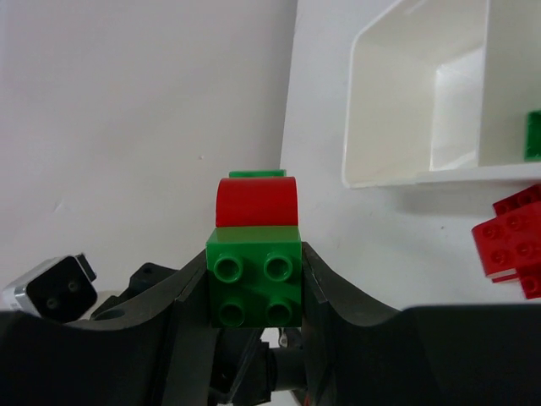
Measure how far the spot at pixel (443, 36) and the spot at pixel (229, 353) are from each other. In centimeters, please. Approximately 29.4 centimeters.
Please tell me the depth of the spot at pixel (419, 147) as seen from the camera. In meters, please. That's 0.323 meters.
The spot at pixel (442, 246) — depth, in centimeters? Around 30.6 centimeters.
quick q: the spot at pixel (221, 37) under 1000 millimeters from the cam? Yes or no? Yes
